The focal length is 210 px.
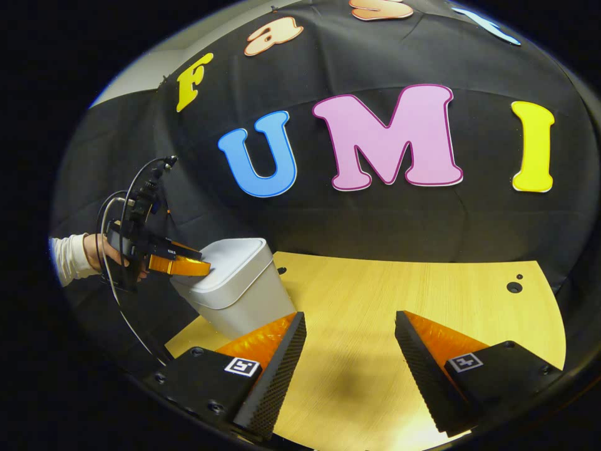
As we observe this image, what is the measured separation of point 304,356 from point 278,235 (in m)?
0.584

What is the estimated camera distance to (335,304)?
58.5 centimetres

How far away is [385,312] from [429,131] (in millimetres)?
568

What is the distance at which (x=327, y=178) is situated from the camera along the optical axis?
0.593 metres

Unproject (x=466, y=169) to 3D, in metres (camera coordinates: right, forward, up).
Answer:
(0.408, 0.359, 0.170)

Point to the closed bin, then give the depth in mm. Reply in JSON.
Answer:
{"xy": [238, 294], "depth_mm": 358}

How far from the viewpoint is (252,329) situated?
0.389 metres

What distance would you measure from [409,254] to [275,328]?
0.637m

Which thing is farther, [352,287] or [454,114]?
[352,287]

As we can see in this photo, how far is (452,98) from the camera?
10.79 inches

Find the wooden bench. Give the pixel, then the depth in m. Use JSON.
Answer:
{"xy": [413, 300], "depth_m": 0.482}

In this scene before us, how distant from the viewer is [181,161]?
904 millimetres

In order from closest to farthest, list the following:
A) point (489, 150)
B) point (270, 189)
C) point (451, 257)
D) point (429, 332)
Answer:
point (429, 332) → point (489, 150) → point (451, 257) → point (270, 189)

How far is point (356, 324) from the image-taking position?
1.592 ft

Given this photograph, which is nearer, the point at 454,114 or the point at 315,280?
the point at 454,114

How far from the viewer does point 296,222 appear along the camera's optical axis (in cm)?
78.2

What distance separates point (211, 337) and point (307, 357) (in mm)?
364

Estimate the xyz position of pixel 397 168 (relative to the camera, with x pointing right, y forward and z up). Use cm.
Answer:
(24.9, 46.4, 17.3)

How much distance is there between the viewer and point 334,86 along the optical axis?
407 mm
